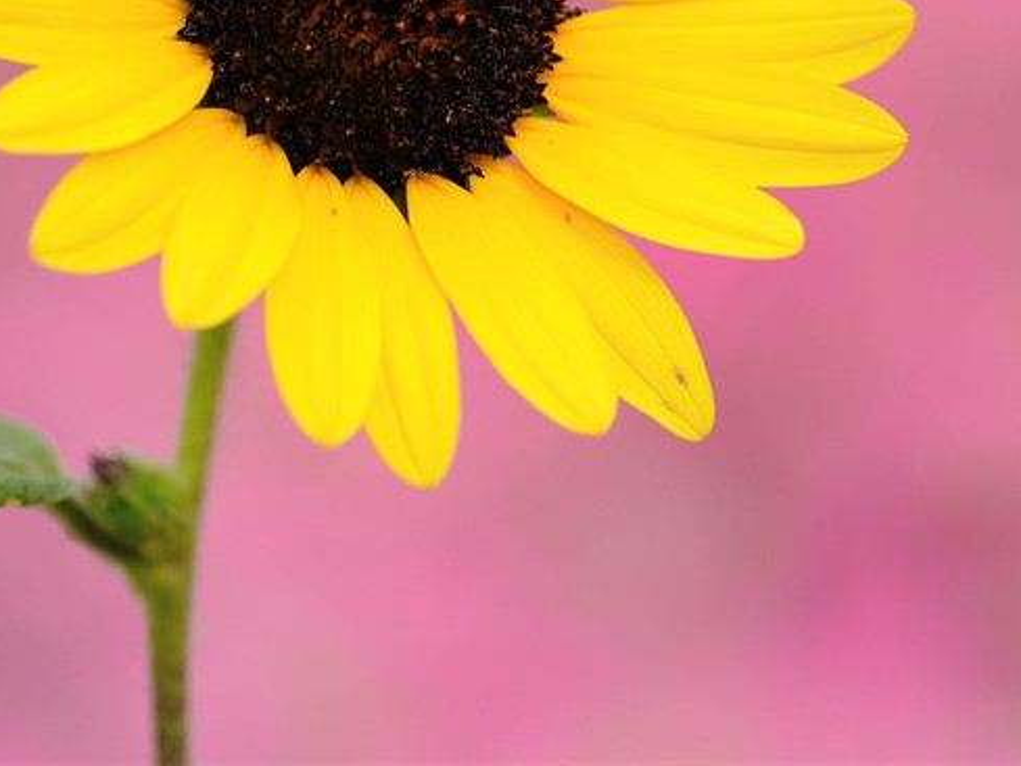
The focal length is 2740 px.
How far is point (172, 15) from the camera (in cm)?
20.3
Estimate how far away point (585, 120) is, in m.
0.21
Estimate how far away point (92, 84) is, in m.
0.19
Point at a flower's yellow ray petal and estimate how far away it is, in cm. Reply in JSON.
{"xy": [738, 117], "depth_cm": 20.5}
